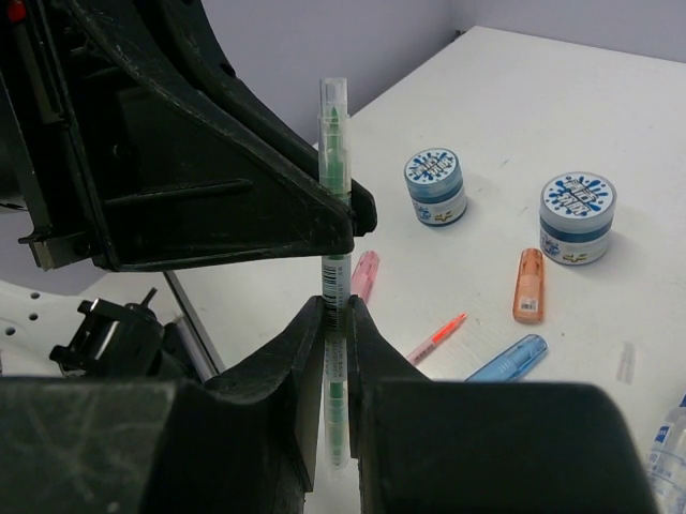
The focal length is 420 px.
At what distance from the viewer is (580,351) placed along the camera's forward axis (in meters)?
0.370

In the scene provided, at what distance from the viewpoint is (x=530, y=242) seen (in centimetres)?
45.6

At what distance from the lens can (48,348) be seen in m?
0.359

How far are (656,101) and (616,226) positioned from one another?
0.214 m

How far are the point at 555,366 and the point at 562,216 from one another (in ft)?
0.442

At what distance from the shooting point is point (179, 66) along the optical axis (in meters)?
0.140

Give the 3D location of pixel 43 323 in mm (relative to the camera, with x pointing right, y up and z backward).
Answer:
(-271, -61, -365)

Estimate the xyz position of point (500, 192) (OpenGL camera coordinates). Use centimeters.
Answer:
(18.1, 7.6, -51.4)

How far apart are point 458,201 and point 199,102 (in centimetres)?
40.2

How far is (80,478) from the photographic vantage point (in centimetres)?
3.0

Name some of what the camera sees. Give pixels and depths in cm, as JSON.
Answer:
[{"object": "orange pen", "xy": [435, 338], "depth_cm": 42.1}, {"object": "blue capsule", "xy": [505, 359], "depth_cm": 37.6}, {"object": "orange capsule", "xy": [530, 285], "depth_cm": 41.2}, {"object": "pink capsule", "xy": [364, 274], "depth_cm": 49.4}]

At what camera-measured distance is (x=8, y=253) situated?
581mm

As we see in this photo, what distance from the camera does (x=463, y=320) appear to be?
42.6cm

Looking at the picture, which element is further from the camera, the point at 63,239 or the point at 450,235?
the point at 450,235

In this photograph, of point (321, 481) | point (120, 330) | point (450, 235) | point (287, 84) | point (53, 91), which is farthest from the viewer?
point (287, 84)

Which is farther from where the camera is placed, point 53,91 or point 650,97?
point 650,97

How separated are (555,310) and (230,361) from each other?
1.173ft

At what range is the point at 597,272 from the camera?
0.409 meters
